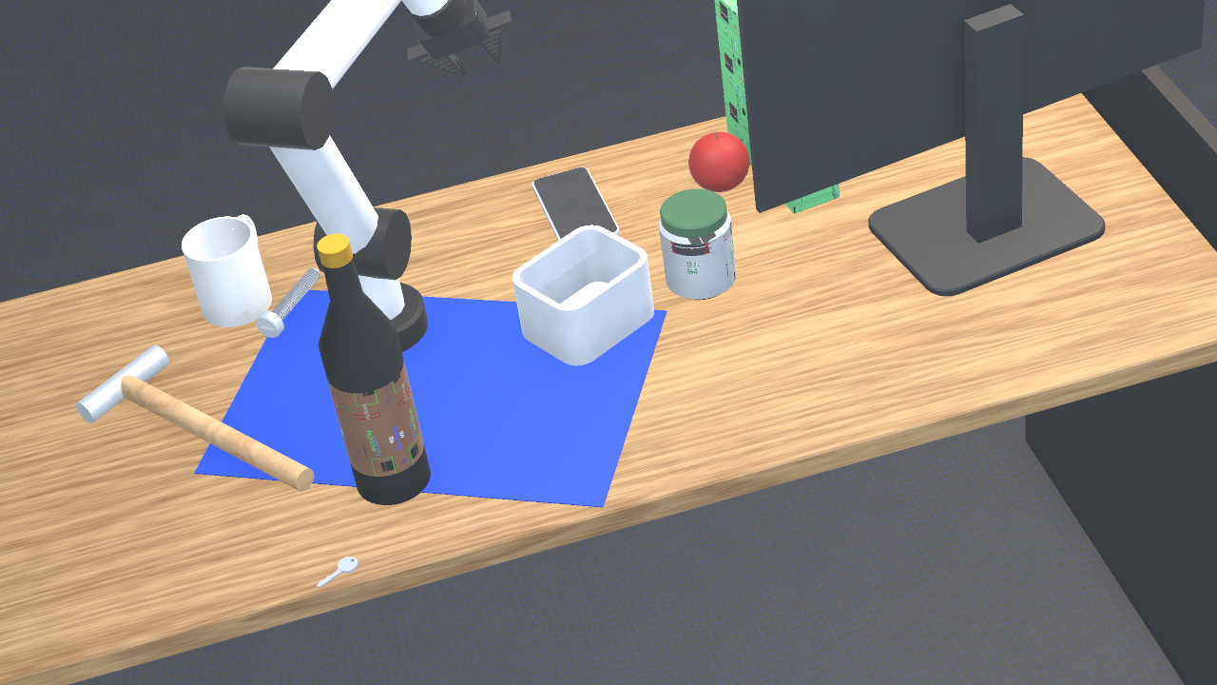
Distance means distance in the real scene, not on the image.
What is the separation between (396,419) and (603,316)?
28.5 centimetres

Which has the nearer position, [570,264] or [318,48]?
[318,48]

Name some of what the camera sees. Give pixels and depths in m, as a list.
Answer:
- jar (697, 244): 2.224 m
- bin (575, 282): 2.302 m

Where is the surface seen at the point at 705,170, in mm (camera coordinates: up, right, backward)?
(195, 111, -2388)

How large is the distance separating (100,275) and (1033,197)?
73.71 inches

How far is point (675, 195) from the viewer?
7.418 feet

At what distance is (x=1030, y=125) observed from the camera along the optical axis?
2454mm

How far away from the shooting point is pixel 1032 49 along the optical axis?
2.19 m

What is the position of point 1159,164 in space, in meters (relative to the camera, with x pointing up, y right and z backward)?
(0.197, 0.610, -2.324)

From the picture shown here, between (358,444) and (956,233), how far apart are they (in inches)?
27.96

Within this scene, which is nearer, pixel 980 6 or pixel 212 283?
pixel 980 6

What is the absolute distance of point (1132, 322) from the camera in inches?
85.35

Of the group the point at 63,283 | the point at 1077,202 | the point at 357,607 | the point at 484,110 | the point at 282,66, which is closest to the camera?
the point at 282,66

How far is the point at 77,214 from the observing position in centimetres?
377.8

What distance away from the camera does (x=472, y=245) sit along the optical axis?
7.890 feet

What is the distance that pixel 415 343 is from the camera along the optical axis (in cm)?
227.3

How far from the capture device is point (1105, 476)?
2.76 meters

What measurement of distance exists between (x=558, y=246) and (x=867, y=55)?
1.297 feet
